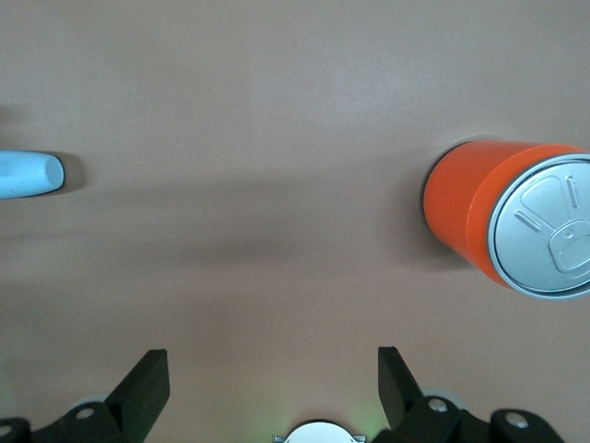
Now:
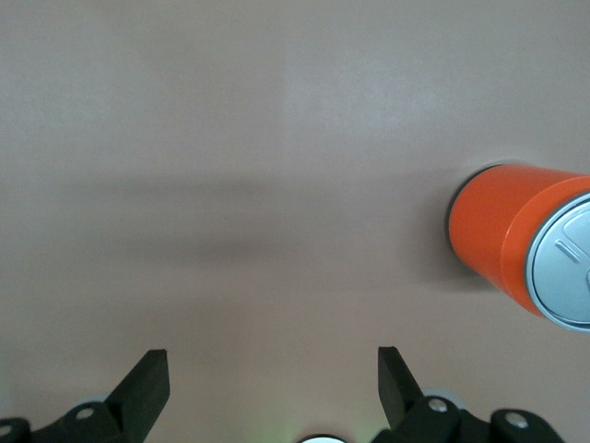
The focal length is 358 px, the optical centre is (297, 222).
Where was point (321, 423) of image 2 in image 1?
[316, 408]
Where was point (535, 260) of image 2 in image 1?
[496, 233]
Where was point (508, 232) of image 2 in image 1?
[471, 206]
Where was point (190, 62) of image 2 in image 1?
[155, 62]
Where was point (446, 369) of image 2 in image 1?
[434, 348]
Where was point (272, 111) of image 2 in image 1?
[240, 104]
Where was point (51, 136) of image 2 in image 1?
[28, 144]
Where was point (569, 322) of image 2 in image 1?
[536, 291]
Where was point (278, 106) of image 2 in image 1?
[246, 99]
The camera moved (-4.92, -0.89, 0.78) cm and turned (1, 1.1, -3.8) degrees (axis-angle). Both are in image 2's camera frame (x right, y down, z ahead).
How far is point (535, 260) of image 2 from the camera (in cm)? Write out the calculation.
In image 1: (496, 233)
Lens distortion: small
Without the rotation = (496, 233) rotated by (-1, -1.1, 3.8) degrees = (486, 252)
Parallax in x = 486 - 535 = -49 px
Pixels from centre = 486 - 297 = 189 px
Depth = (focal length * move right - pixels from centre * move ahead) / parallax = (358 * (-4.92) - 189 * 0.78) / (-49) = (-1761.36 - 147.42) / (-49) = -1908.78 / (-49) = 39.0 cm
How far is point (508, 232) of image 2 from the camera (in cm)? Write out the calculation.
In image 1: (471, 206)
Lens distortion: small
Without the rotation = (471, 206) rotated by (-1, -1.1, 3.8) degrees = (463, 224)
Parallax in x = 463 - 508 = -45 px
Pixels from centre = 463 - 297 = 166 px
Depth = (focal length * move right - pixels from centre * move ahead) / parallax = (358 * (-4.92) - 166 * 0.78) / (-45) = (-1761.36 - 129.48) / (-45) = -1890.84 / (-45) = 42.0 cm
